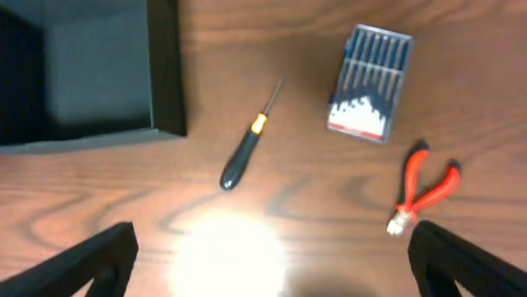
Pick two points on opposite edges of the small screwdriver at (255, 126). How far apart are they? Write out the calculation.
Actual size ≈ 14.6 cm
Edges: (224, 189), (277, 82)
Apparent size = √((277 − 224)² + (189 − 82)²) = 119 px
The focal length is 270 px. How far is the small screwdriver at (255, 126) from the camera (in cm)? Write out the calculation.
Distance = focal length × actual size / apparent size = 270 × 14.6 / 119 = 33.1 cm
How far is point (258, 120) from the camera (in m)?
0.325
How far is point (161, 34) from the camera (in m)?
0.300
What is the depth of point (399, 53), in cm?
32.0
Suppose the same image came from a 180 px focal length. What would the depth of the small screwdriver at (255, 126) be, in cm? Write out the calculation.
Distance = focal length × actual size / apparent size = 180 × 14.6 / 119 = 22.1 cm
